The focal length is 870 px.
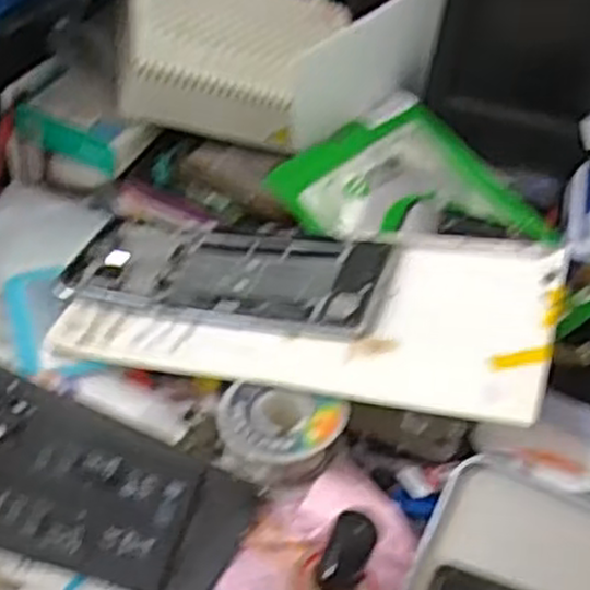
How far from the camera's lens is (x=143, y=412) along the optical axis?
0.401 meters

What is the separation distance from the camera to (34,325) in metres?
0.436

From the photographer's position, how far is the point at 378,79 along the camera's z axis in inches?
20.36

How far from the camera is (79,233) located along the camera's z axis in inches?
20.29

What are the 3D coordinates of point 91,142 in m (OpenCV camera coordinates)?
(-0.115, -0.084, 0.503)

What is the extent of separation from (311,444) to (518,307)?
0.395 ft

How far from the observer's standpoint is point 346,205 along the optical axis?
0.484 m

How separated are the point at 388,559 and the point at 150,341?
0.157 meters

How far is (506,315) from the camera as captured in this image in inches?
15.96

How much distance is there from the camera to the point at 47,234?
50.7 centimetres

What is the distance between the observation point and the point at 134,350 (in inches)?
16.30

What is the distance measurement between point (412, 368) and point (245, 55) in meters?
0.229

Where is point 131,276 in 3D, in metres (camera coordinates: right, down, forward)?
(-0.084, -0.008, 0.452)

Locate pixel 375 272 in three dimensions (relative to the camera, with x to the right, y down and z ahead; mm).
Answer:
(39, -10, 435)

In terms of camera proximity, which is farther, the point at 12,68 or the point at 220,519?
the point at 12,68

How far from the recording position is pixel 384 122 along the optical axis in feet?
1.683

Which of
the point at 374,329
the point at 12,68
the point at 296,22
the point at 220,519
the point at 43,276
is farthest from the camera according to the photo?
the point at 296,22

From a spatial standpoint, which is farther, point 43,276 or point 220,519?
point 43,276

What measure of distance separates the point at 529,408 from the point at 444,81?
227mm

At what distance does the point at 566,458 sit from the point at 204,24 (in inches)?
12.31

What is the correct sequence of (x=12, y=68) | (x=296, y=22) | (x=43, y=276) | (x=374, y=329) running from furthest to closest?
(x=296, y=22) → (x=12, y=68) → (x=43, y=276) → (x=374, y=329)

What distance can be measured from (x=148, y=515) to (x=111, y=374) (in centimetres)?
9.1

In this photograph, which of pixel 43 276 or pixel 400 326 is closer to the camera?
pixel 400 326
